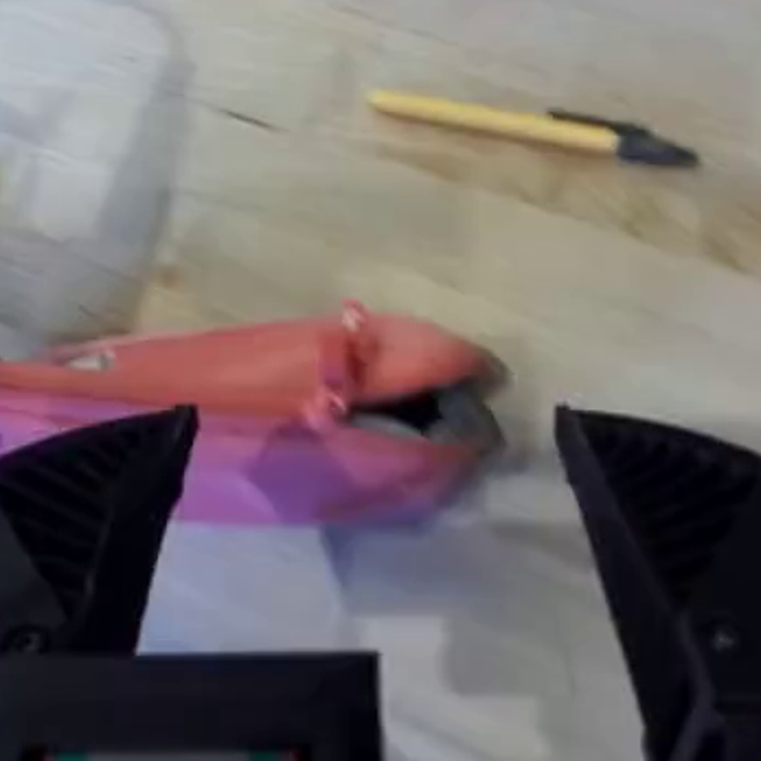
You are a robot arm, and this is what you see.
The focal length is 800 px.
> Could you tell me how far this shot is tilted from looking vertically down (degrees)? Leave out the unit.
11
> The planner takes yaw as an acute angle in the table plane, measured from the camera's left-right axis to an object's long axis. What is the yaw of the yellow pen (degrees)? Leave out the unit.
16
